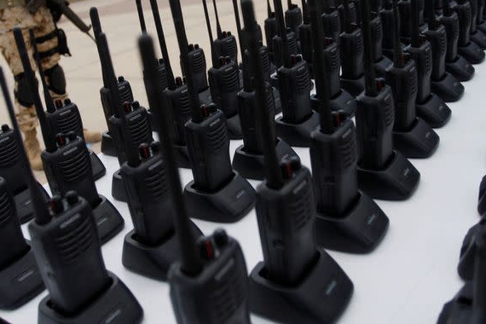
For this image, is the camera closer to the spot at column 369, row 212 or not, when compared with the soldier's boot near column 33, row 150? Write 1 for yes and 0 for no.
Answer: 1
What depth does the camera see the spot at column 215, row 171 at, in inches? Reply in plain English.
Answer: The camera is separated from the spot at column 215, row 171 by 94.3in.
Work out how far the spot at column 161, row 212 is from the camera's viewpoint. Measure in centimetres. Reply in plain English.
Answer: The spot at column 161, row 212 appears at a camera distance of 224.0cm.
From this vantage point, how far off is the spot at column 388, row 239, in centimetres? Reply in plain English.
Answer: In camera coordinates, the spot at column 388, row 239 has a depth of 223.2cm.
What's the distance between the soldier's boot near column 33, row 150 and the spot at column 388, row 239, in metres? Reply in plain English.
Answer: The real-world distance between the soldier's boot near column 33, row 150 and the spot at column 388, row 239 is approximately 2.895m.
